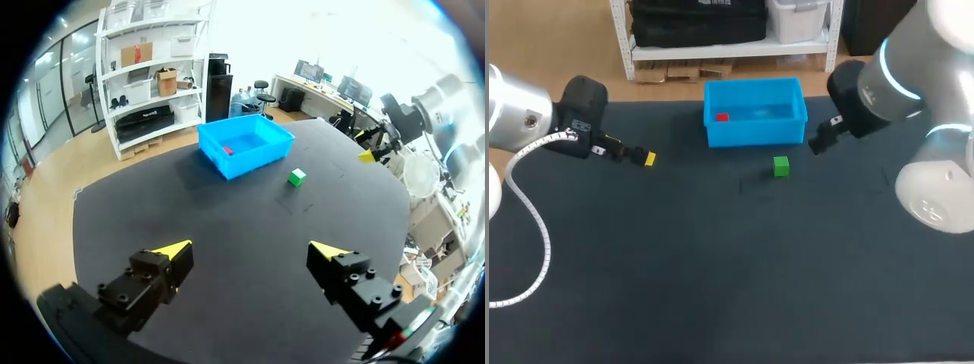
How far does the camera sit from the blue box at (250, 160), in metres?
0.375 m.
How far does the camera sit from the spot at (306, 239), in metres?
0.295 m.
How far does the camera sit from the spot at (306, 131), in metres?
0.650 m.
How far does the camera sit from the spot at (353, 204), in metres?
0.383 m.
